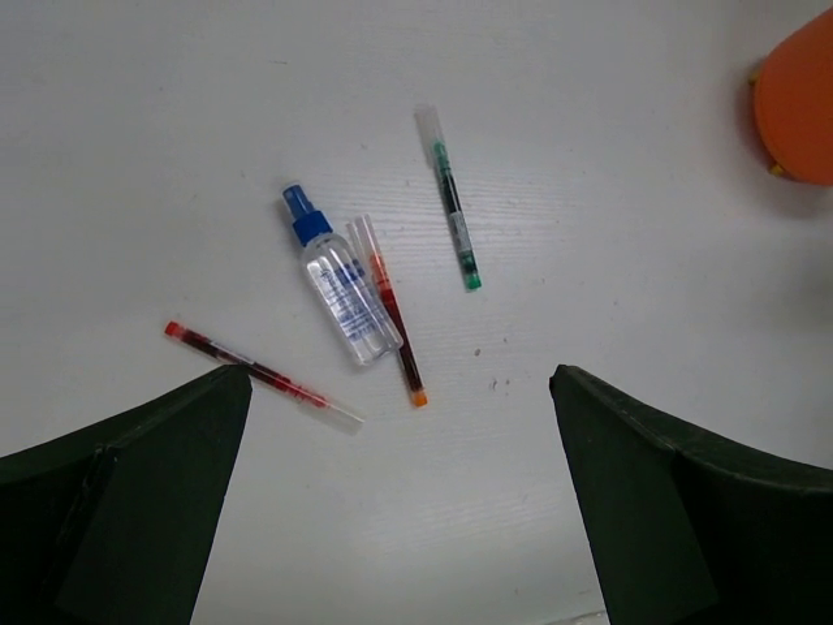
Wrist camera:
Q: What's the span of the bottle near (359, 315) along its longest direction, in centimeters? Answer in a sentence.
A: In the real world, the longest dimension of the bottle near (359, 315) is about 12.8 cm.
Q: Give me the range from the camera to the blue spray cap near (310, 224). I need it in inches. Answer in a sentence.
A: The blue spray cap near (310, 224) has a depth from the camera of 13.1 in.
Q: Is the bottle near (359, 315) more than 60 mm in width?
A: No.
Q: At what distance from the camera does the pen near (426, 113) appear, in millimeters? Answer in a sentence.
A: The pen near (426, 113) lies at roughly 385 mm from the camera.
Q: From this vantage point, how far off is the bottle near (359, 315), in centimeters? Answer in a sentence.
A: The camera sees the bottle near (359, 315) at a depth of 33.6 cm.
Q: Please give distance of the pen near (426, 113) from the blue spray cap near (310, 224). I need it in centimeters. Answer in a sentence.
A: The 3D distance between the pen near (426, 113) and the blue spray cap near (310, 224) comes to 13.2 cm.
